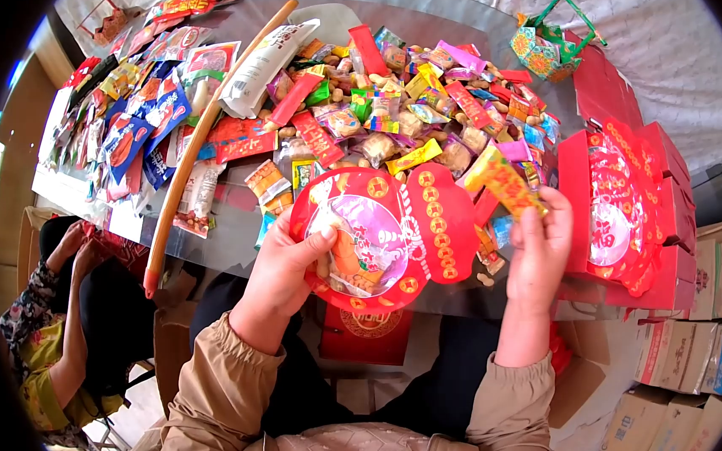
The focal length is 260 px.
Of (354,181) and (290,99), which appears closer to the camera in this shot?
(354,181)

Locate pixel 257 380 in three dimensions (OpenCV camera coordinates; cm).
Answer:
(-12.5, 18.0, 24.9)

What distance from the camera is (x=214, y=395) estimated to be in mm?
224

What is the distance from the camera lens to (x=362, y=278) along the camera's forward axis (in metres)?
0.265

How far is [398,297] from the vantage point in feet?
0.889

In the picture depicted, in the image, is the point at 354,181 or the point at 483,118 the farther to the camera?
the point at 483,118

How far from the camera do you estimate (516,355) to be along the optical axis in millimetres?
245

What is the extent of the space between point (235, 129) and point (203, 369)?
349 mm

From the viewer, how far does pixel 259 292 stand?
24.6 centimetres

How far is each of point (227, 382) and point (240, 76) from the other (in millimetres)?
401

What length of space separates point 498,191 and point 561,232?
0.094m

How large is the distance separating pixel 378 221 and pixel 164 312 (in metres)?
0.644

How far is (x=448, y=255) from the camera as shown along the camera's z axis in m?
0.232

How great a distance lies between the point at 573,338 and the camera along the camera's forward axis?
623 mm

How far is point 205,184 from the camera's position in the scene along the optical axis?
1.119 feet

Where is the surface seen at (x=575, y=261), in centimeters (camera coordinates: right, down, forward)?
(32.8, 5.4, 29.7)

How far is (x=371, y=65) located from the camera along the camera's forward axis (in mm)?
370

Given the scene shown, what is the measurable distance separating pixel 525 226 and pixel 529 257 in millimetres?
32

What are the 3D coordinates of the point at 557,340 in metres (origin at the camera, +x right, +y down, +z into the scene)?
(0.669, 0.397, 0.644)

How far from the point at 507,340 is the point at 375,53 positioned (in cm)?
46.0
